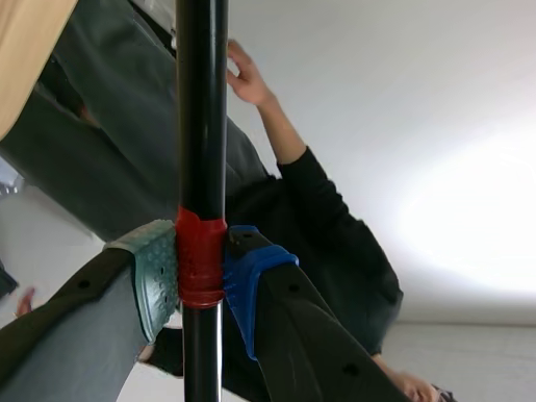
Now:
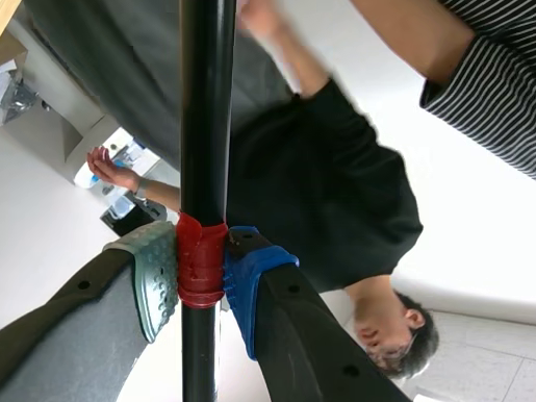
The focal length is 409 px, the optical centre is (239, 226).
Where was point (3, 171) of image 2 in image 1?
[25, 233]
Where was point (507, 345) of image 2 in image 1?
out of view
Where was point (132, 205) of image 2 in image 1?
hidden
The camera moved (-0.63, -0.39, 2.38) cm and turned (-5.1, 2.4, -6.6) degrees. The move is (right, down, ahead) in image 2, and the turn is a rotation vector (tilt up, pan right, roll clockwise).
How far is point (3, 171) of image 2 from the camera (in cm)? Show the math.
Same point in image 1: (25, 233)
Lens distortion: small
Corrected for the turn = (25, 233) rotated by (5.1, -2.4, 6.6) degrees = (4, 170)
Shift in x = 4 - 3 = 1 px, too small to triangulate
Depth by eye ≈ 215.9 cm
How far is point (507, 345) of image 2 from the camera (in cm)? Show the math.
Same point in image 1: out of view, so can't triangulate
Depth by eye ≈ 197.8 cm
